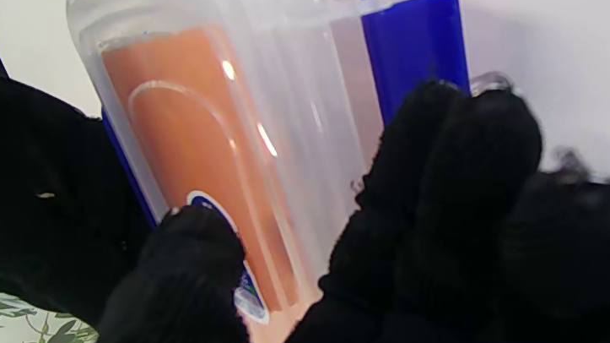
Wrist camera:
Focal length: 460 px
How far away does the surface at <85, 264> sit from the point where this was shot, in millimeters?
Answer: I'd estimate 207 millimeters.
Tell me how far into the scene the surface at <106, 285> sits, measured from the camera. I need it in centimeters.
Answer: 20.9 centimeters.
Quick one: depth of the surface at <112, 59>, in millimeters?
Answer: 178 millimeters.
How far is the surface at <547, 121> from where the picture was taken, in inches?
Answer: About 5.2 inches from the camera.
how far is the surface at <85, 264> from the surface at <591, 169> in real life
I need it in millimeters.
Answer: Just about 196 millimeters.
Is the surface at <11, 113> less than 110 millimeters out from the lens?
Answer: no
